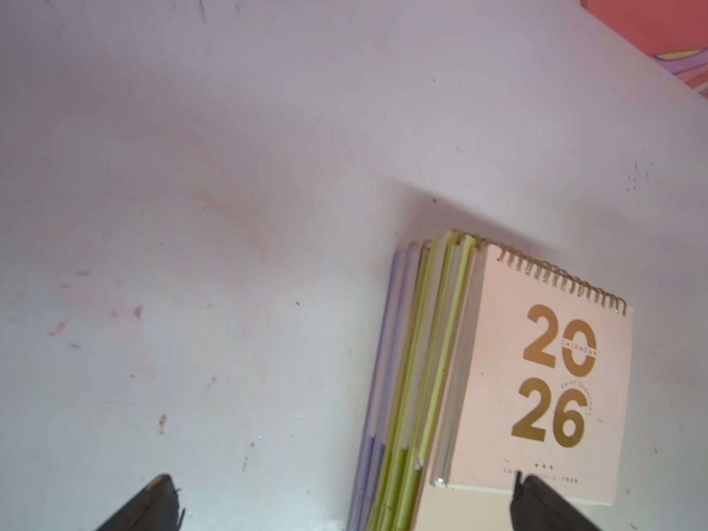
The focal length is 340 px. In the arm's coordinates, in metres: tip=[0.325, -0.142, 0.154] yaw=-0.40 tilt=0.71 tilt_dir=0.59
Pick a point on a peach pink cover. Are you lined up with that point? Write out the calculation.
Peach pink cover: pixel (550, 381)
Where the gripper would land, going straight down: (247, 408)
Gap right in the picture ≈ 0.178 m
Gap up in the picture ≈ 0.015 m
Picture right, in the arm's axes = (cos(yaw), sin(yaw)) = (cos(-0.40), sin(-0.40)) = (0.921, -0.389)
Picture up, in the arm's axes = (-sin(yaw), cos(yaw)) = (0.389, 0.921)
Move = gap right · picture right + gap up · picture up = 0.178 · (0.921, -0.389) + 0.015 · (0.389, 0.921) = (0.170, -0.055) m
New position = tip + move = (0.325, -0.142) + (0.170, -0.055) = (0.495, -0.197) m
Length of the move = √(0.170² + (-0.055)²) = 0.179 m
Lined up (within 0.02 m)? 0.179 ≥ 0.02, so no
